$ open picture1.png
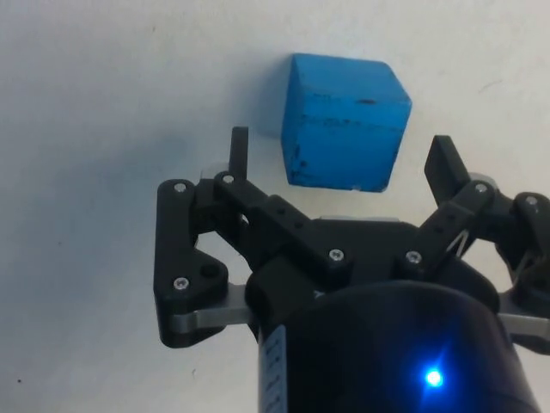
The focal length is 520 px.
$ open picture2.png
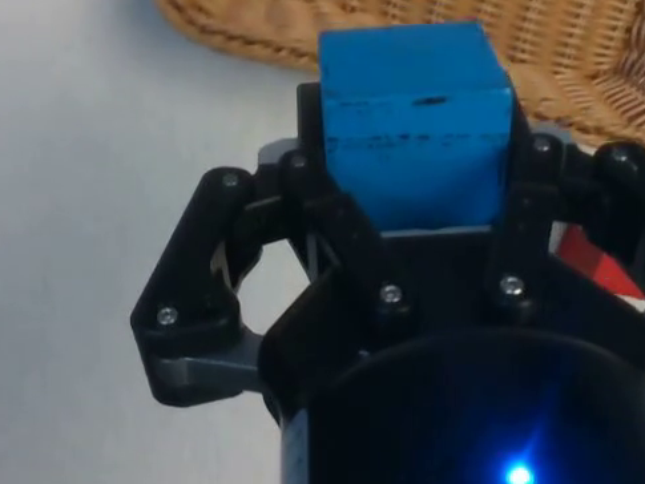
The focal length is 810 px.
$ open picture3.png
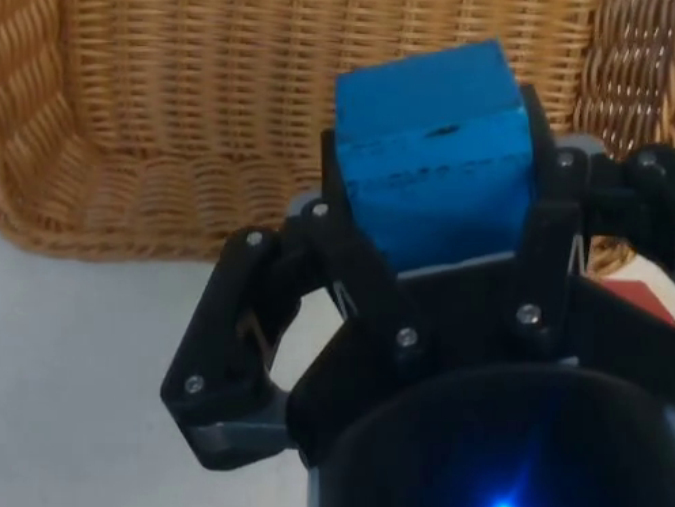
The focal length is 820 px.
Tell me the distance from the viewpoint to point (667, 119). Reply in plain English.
About 14.0 inches.
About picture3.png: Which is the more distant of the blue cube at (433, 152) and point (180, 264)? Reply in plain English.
I think point (180, 264).
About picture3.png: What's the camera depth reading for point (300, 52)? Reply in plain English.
Close to 14.9 inches.
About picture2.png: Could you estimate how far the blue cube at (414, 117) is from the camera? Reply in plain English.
Somewhere near 7.2 inches.
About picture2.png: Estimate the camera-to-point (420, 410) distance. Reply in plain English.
Point (420, 410) sits about 4.5 inches away.
